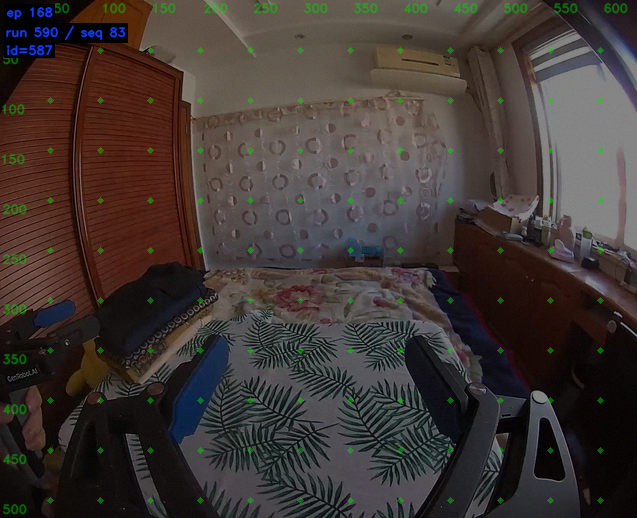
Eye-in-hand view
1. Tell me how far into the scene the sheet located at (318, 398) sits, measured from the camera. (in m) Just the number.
0.35
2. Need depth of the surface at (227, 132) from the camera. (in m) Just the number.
1.95
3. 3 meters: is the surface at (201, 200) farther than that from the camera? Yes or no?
No
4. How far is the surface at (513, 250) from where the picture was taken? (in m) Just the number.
1.19
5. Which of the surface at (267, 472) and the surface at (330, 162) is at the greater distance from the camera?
surface at (330, 162)
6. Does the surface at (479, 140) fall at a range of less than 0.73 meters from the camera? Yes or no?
No
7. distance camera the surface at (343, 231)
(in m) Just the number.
2.15
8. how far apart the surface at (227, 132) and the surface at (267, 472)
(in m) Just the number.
2.43
